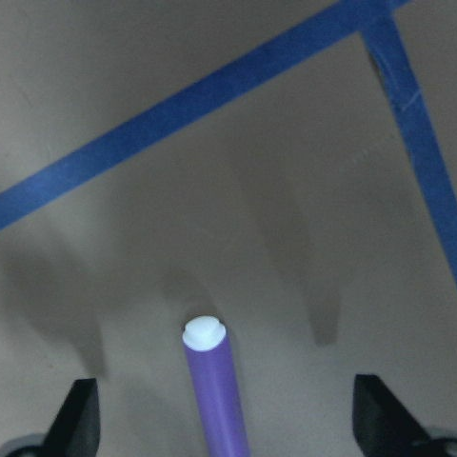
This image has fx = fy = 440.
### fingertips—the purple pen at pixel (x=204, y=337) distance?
approx 2.5 cm

